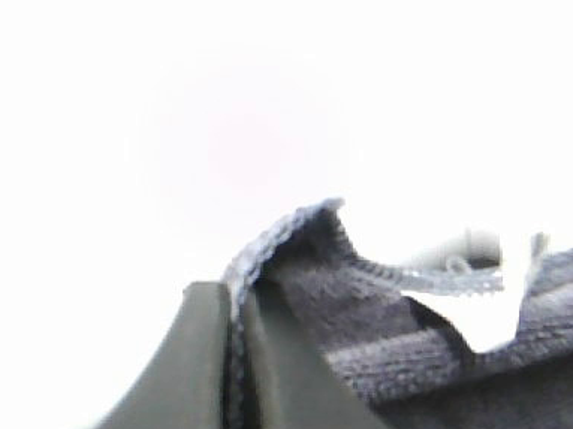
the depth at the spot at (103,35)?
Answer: 46.5 cm.
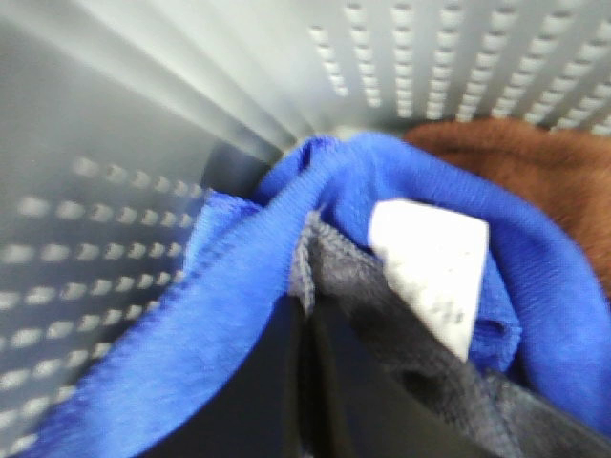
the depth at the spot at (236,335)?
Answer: 13.0 cm.
